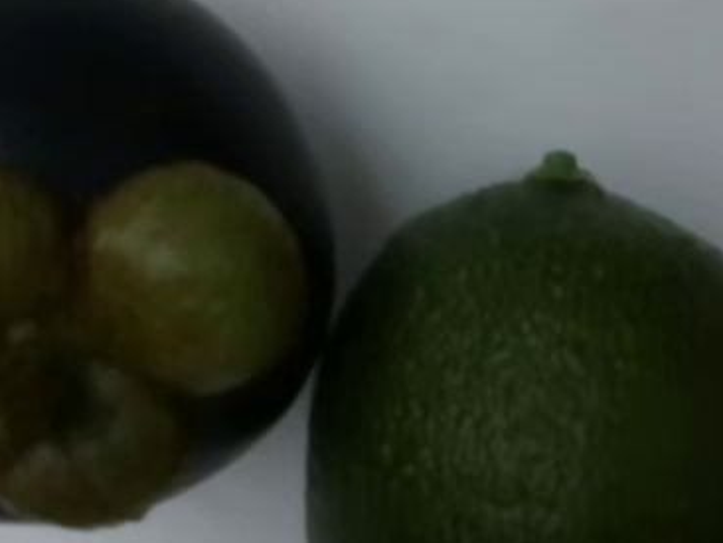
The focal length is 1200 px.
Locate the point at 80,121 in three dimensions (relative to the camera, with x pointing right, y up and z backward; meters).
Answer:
(-0.027, 0.014, -0.120)

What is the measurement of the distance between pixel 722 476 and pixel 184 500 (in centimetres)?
9.4

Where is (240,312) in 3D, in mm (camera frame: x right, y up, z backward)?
(-12, -4, -118)

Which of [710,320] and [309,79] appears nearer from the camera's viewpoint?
[710,320]

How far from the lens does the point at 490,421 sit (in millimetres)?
119

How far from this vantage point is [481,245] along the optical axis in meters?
0.127

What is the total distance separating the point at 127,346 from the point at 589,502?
0.155 ft

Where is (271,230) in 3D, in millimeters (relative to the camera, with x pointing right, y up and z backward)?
(-9, 4, -122)

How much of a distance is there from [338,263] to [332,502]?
0.049 metres

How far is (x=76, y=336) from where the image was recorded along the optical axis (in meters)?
0.119

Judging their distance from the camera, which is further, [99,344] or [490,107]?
[490,107]

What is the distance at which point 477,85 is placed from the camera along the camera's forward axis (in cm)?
16.9

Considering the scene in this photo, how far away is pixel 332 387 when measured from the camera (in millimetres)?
137

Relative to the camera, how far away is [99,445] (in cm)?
12.0

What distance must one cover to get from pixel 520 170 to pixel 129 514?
0.254 feet

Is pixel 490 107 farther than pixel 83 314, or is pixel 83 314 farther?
pixel 490 107

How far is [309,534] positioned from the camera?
0.141m

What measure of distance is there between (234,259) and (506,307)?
0.028 meters

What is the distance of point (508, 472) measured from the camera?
0.117 meters

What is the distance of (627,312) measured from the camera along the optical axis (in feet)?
0.389

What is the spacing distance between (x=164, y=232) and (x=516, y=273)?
0.116ft
